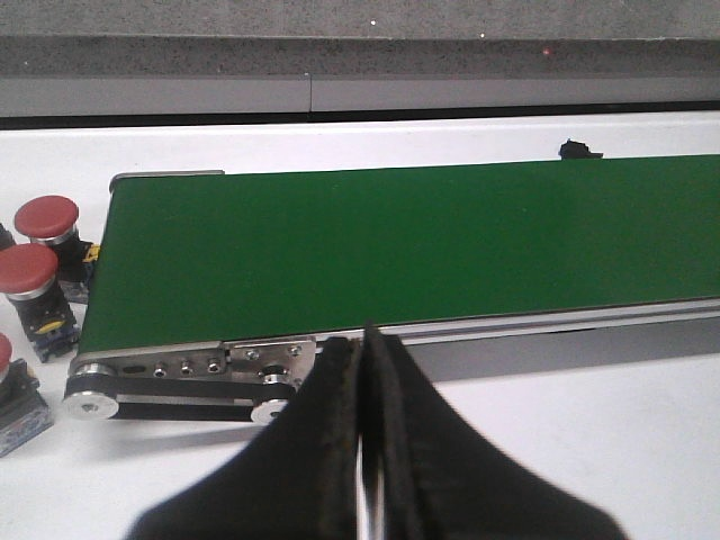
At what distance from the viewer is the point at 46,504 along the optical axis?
0.308 meters

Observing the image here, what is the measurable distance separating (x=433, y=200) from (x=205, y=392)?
0.686 feet

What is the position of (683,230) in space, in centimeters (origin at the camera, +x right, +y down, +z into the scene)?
(23.6, -1.1, 40.8)

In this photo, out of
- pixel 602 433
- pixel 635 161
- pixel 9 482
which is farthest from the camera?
pixel 635 161

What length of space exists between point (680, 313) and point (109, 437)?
0.372m

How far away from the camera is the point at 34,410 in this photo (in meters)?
0.322

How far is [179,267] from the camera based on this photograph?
347mm

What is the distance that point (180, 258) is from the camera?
0.352 meters

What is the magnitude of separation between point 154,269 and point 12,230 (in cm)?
18.7

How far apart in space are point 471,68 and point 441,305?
326 mm

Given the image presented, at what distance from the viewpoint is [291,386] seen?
327 millimetres

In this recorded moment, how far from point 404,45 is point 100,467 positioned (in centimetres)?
43.6

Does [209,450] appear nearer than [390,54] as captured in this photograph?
Yes

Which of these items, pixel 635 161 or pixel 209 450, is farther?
pixel 635 161

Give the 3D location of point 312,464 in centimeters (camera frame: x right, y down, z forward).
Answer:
(-0.6, 2.7, 6.9)

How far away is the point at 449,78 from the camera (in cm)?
58.4

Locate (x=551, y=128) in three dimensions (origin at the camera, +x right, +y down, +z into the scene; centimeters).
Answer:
(21.3, -13.0, 61.8)

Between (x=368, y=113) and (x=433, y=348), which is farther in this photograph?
(x=368, y=113)

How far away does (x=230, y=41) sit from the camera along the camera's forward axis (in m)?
0.511

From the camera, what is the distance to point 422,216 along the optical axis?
0.398m

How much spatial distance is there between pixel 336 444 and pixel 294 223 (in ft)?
1.030

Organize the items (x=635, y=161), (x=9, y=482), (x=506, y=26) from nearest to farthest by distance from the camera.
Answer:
(x=9, y=482)
(x=635, y=161)
(x=506, y=26)

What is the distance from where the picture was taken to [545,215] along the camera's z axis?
1.342ft
